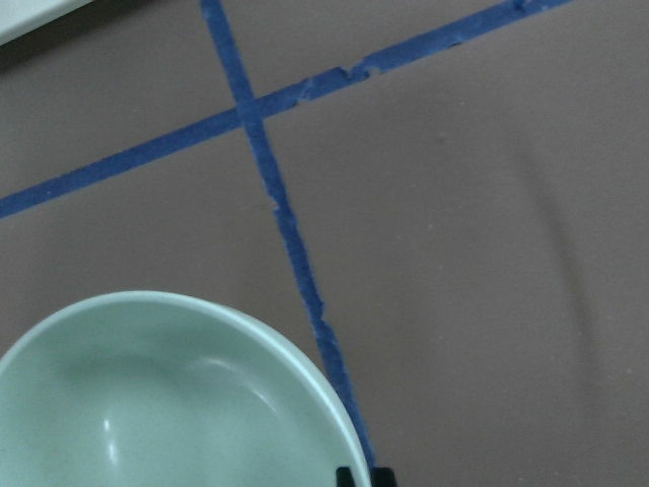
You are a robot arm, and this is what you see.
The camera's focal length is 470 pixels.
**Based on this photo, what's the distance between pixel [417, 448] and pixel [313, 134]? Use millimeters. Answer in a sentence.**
In the real scene, pixel [417, 448] and pixel [313, 134] are separated by 157 mm, point to point.

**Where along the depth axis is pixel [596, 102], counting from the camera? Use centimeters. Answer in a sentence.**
Along the camera's viewing axis, pixel [596, 102] is 20.0 cm out.

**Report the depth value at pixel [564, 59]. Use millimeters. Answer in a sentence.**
The depth of pixel [564, 59] is 201 mm.

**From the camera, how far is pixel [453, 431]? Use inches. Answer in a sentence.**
The depth of pixel [453, 431] is 8.7 in.

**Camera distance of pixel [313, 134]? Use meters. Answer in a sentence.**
In this image, the depth of pixel [313, 134] is roughly 0.219 m.

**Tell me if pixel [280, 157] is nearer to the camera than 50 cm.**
Yes.

